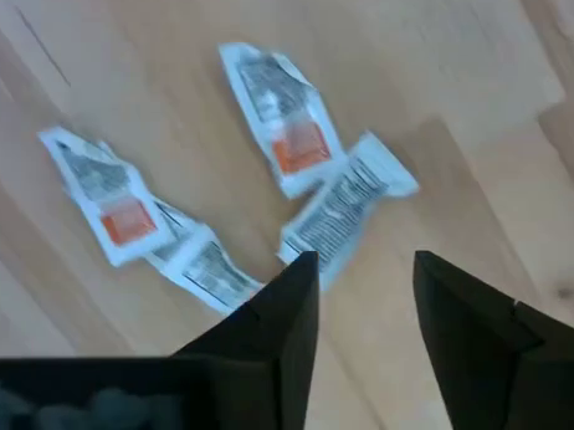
The white strip packet at (194, 262) is how far from the camera?
(a) 95 mm
(b) 51 mm
(c) 176 mm
c
What's the along-axis gap between the gripper tips and the white printed packet at (106, 187)?
(a) 32 mm
(b) 16 mm
(c) 131 mm
(d) 64 mm
d
How much should the claw move across and up or down to aim at the white printed packet at (106, 187)?
(a) 107 mm to the left, then 4 mm up
(b) 107 mm to the right, then 4 mm up
a
